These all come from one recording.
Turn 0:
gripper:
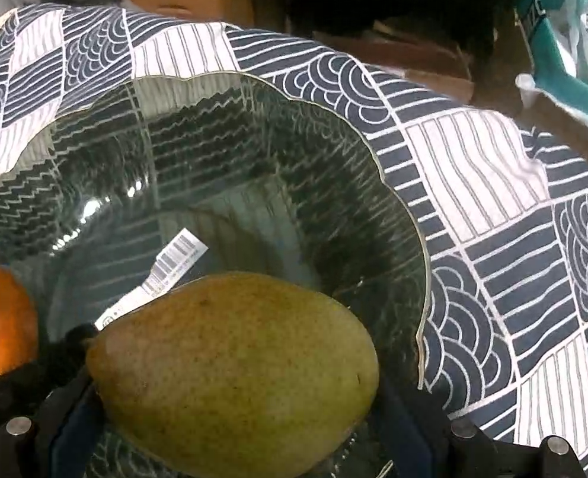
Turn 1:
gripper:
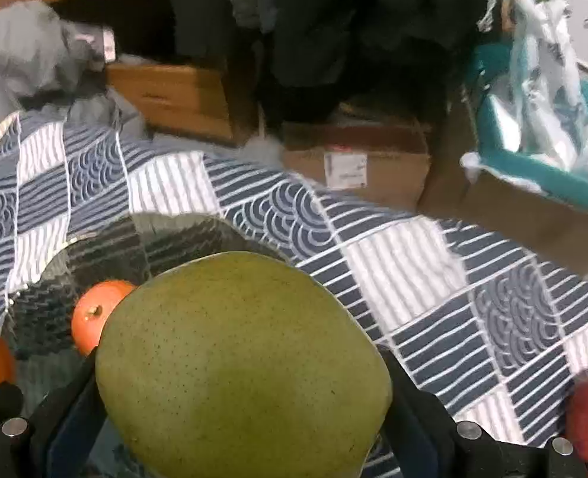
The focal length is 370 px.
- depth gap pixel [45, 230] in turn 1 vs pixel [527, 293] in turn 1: 6.3 centimeters.
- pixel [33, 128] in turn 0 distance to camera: 23.1 centimeters.
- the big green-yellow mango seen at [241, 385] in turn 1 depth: 7.5 centimeters.
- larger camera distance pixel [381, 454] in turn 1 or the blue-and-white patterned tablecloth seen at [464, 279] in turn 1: The blue-and-white patterned tablecloth seen at [464, 279] in turn 1.
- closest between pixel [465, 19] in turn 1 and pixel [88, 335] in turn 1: Pixel [88, 335] in turn 1.
